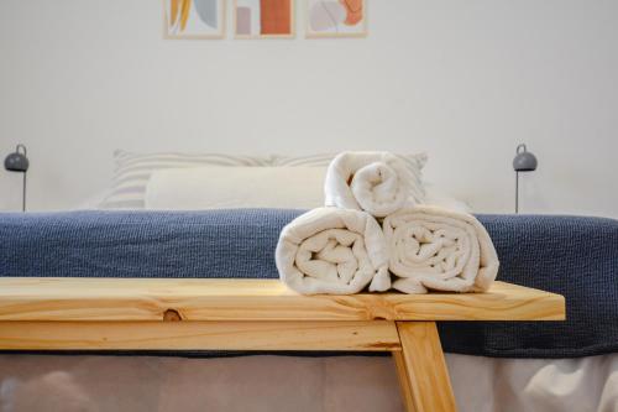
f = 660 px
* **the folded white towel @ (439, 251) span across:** 19.4 cm
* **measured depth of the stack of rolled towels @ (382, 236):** 107.6 cm
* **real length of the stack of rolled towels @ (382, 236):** 34.4 cm
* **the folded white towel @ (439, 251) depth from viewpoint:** 109.4 cm
